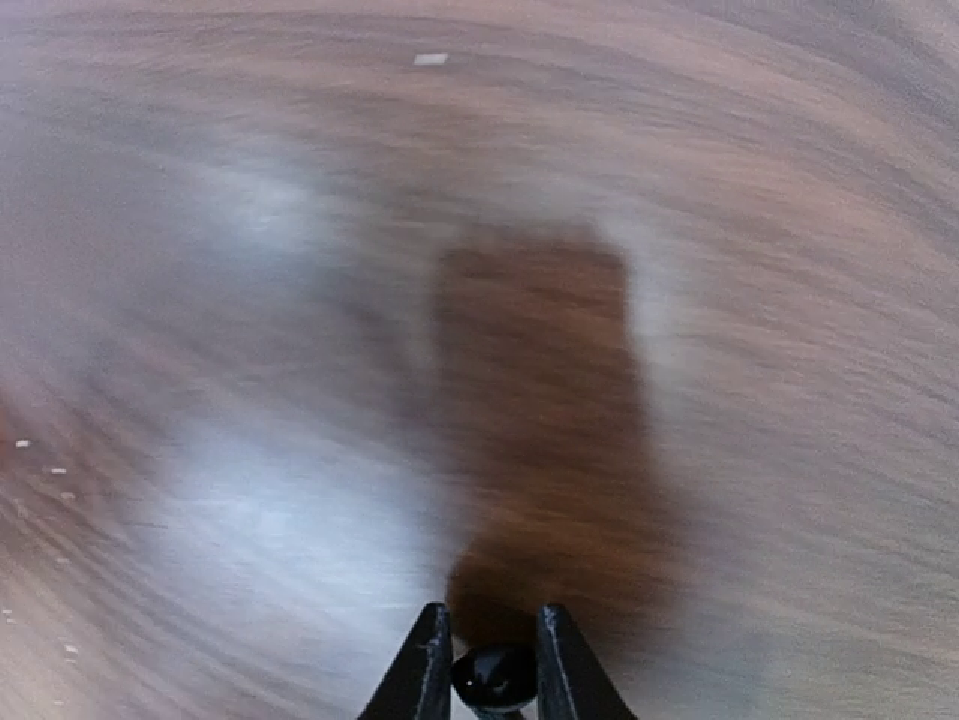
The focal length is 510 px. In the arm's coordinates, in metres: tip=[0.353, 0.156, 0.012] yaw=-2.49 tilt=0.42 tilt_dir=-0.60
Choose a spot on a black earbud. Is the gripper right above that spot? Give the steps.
Black earbud: at (495, 678)
Going straight down, the gripper lands at: (494, 629)
Error right in the picture ≈ 0.001 m
Error up in the picture ≈ -0.007 m
Picture right, in the arm's axes = (cos(yaw), sin(yaw)) = (cos(-2.49), sin(-2.49)) = (-0.795, -0.606)
Picture up, in the arm's axes = (-sin(yaw), cos(yaw)) = (0.606, -0.795)
Move = error right · picture right + error up · picture up = 0.001 · (-0.795, -0.606) + (-0.007) · (0.606, -0.795) = (-0.005, 0.005) m
Goal = tip + move = (0.353, 0.156) + (-0.005, 0.005) = (0.348, 0.161) m
Length of the move = √((-0.005)² + 0.005²) = 0.007 m
Lined up (within 0.02 m)? 0.007 < 0.02, so yes
